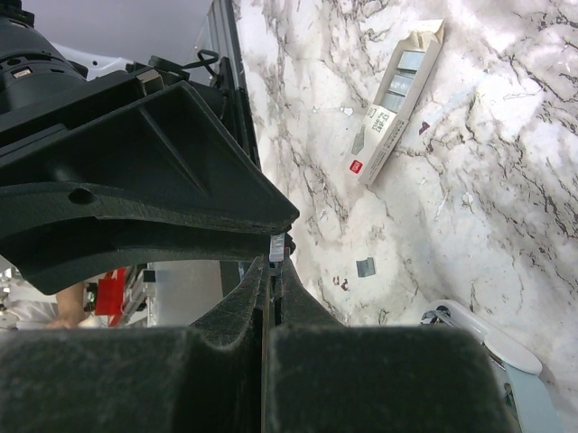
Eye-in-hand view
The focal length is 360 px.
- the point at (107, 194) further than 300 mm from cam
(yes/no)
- No.
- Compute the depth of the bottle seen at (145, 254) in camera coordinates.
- No bottle visible.
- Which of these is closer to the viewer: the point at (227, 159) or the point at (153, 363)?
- The point at (153, 363).
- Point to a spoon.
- Not in frame.
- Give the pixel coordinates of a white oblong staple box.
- (397, 100)
